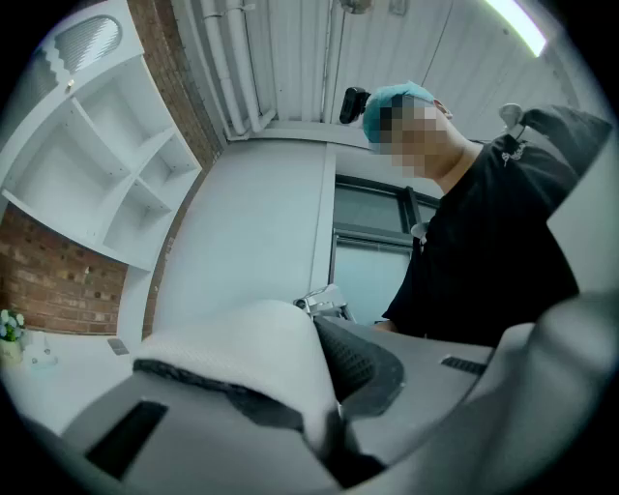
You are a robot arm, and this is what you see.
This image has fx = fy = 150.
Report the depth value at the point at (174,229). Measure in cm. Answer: around 86.7 cm
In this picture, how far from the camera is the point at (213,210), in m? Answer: around 0.972 m
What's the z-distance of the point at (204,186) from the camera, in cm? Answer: around 106.2 cm
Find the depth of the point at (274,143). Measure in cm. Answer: around 128.9 cm
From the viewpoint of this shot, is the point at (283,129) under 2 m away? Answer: yes
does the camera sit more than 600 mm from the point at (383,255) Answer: yes
